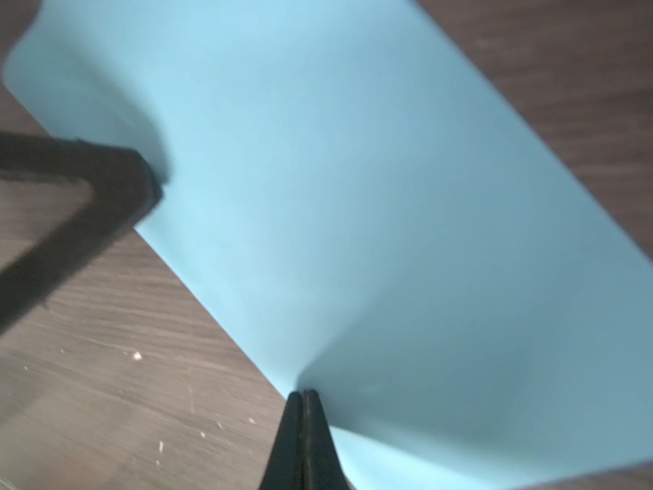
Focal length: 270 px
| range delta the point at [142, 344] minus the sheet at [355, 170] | 54 millimetres |
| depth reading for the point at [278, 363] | 94 millimetres |
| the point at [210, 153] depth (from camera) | 74 millimetres |
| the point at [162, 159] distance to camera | 80 millimetres |
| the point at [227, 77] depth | 65 millimetres |
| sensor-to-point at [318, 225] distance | 72 millimetres |
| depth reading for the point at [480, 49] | 53 millimetres |
